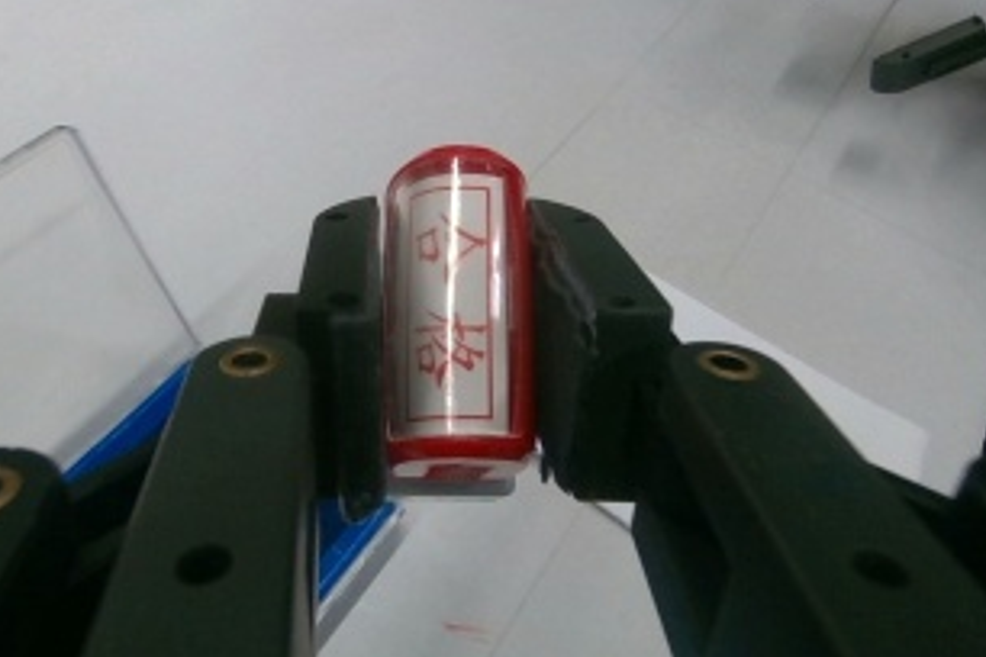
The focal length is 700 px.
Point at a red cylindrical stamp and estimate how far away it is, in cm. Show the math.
Position in the image: (455, 249)
Edge pixels: (459, 146), (459, 484)
Size in the image = 484 - 146 = 338 px
Real size ≈ 5.1 cm
Distance = focal length · real size / size in the image = 700 · 5.1 / 338 = 10.6 cm
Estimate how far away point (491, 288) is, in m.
0.10
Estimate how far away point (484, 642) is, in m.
0.20
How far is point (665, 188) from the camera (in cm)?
31.4
